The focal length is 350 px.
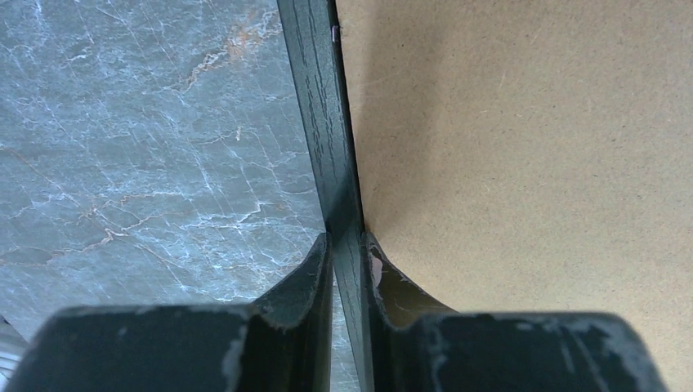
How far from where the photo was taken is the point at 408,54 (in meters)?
0.113

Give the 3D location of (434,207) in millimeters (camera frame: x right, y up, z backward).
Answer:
(34, -4, -145)

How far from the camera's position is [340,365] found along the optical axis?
0.753 feet

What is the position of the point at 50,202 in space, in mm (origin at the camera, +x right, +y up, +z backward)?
(-171, -3, -198)

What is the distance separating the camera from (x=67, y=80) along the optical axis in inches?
5.78

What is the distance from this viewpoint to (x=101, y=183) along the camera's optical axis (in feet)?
0.592

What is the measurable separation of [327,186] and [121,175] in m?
0.108

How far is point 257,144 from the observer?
0.480 ft

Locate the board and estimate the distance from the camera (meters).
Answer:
(530,147), 0.123 meters

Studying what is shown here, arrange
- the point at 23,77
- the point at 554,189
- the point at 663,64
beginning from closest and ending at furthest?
1. the point at 663,64
2. the point at 554,189
3. the point at 23,77

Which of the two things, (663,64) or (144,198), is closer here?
(663,64)

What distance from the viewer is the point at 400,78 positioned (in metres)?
0.118

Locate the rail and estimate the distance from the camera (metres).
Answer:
(324, 122), 0.132 metres

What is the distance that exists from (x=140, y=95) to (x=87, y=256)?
0.460ft

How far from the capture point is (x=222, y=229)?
182 millimetres

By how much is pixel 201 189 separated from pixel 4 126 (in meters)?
0.101

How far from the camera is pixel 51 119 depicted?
6.36 inches

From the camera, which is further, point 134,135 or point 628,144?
point 134,135
